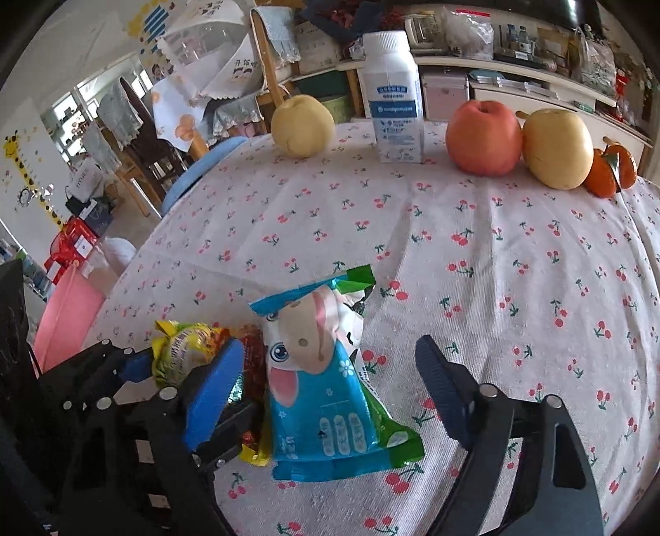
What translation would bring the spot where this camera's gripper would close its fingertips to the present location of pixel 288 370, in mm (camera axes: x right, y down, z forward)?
(-20, 7, -22)

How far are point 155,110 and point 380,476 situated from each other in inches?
56.97

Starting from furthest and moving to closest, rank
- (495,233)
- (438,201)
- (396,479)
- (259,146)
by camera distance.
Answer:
1. (259,146)
2. (438,201)
3. (495,233)
4. (396,479)

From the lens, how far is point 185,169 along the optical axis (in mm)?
1192

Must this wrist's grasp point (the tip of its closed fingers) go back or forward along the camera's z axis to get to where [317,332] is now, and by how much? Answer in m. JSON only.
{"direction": "back", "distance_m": 0.024}

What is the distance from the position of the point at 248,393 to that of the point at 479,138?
0.243 metres

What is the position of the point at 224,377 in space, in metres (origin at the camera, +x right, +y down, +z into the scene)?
(-0.041, 0.040, 0.086)

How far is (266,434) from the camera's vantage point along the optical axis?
108 millimetres

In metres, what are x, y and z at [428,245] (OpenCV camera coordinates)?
(0.066, -0.019, 0.165)

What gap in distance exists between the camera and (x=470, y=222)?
0.548 feet

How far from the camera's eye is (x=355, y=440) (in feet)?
0.272

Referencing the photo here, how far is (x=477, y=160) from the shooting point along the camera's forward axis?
177mm

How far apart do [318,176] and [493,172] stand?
175 mm

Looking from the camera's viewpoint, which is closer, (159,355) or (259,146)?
(159,355)

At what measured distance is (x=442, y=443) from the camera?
9.3cm

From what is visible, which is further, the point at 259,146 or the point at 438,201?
the point at 259,146

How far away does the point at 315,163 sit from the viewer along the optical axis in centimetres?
27.7

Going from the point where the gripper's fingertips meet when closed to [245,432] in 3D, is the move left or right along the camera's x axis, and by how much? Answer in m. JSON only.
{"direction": "left", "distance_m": 0.045}

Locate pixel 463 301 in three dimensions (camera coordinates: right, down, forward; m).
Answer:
(0.077, 0.016, 0.135)

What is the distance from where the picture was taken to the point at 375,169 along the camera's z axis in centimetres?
23.8

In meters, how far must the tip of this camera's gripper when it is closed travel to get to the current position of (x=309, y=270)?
0.066

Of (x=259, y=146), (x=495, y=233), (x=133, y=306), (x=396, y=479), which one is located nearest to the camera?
(x=396, y=479)

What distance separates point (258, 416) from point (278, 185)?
232 mm

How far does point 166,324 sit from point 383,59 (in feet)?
0.854

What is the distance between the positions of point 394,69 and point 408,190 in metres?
0.110

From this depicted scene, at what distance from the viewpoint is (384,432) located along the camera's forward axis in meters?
0.083

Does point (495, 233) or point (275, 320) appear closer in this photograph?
point (275, 320)
